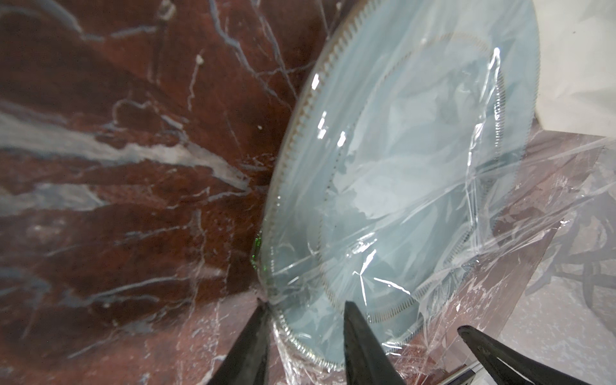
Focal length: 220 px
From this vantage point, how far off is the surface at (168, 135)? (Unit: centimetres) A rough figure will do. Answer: I'd say 7 cm.
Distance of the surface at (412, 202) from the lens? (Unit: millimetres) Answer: Maybe 125 mm.
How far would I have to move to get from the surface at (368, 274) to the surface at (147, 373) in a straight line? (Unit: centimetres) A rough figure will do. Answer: That's roughly 11 cm.
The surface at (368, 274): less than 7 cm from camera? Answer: No
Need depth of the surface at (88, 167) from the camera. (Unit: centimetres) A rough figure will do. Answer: 6 cm, roughly.
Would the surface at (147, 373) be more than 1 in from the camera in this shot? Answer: Yes
